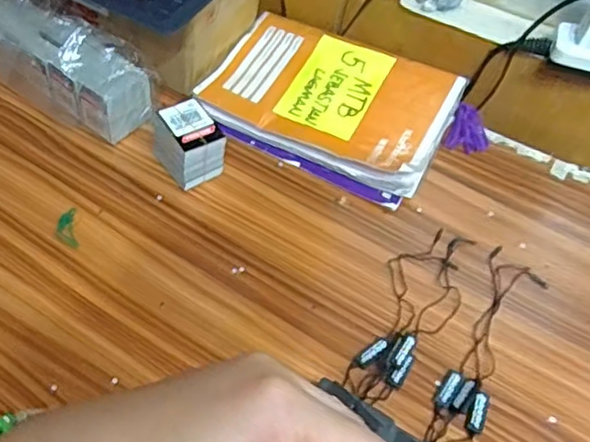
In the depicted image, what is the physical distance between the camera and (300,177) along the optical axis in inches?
20.99

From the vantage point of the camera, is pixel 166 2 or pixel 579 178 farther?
pixel 579 178

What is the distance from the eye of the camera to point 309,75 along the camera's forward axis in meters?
0.582

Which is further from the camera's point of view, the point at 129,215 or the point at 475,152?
the point at 475,152

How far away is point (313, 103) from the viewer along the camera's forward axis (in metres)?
0.564

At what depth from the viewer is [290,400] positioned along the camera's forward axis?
183 mm

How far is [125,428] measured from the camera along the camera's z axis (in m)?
0.180

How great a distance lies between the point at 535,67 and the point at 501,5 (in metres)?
0.075

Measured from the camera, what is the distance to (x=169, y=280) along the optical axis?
45.3 centimetres

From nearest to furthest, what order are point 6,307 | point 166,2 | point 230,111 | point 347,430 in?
point 347,430
point 6,307
point 166,2
point 230,111

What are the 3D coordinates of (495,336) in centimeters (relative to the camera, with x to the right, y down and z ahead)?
(13.4, 7.9, 46.8)

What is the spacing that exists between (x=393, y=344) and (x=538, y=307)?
0.119 metres

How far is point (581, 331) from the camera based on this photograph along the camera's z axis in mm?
484

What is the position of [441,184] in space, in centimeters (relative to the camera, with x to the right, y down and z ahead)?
(11.7, -3.1, 54.5)

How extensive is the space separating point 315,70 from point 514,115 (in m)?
0.177

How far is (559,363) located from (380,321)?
118mm

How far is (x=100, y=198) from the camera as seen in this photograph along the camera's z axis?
48.5 cm

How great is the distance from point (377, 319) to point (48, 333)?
0.234m

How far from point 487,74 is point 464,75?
2.1 cm

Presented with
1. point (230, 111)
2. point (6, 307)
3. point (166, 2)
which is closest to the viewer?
point (6, 307)

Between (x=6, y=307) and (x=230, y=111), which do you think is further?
(x=230, y=111)

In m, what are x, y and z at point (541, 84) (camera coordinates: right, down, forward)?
(0.200, -0.115, 0.562)

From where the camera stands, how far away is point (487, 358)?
0.456 meters
